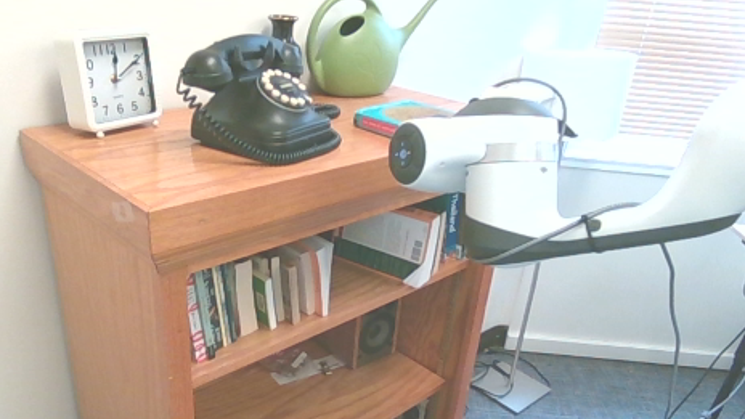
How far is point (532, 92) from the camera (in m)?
0.80
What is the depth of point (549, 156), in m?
0.67
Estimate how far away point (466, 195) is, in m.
0.71
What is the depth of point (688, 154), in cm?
58.9
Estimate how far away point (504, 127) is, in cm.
66.4
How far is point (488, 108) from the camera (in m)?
0.68
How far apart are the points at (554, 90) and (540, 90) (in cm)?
3.7
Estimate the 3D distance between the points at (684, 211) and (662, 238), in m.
0.03
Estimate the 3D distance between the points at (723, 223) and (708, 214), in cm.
1.9
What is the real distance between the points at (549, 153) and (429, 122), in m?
0.13
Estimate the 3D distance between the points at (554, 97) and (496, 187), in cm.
24.0
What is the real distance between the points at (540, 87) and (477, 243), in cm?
25.0
